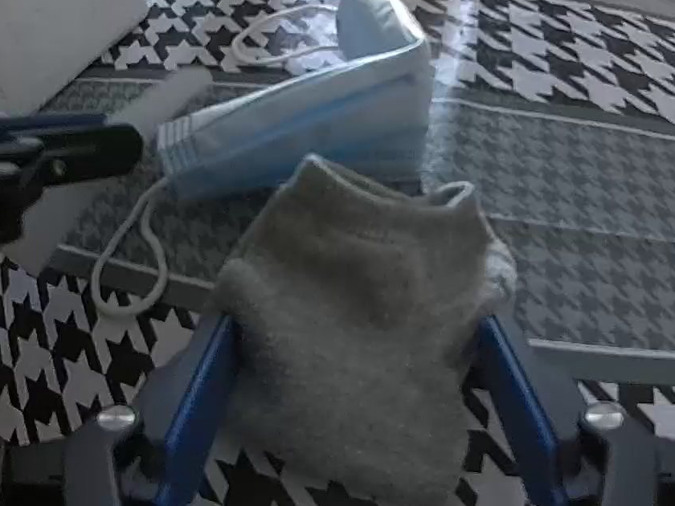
Width across the grey sock, please. Answer in cm.
6.5 centimetres
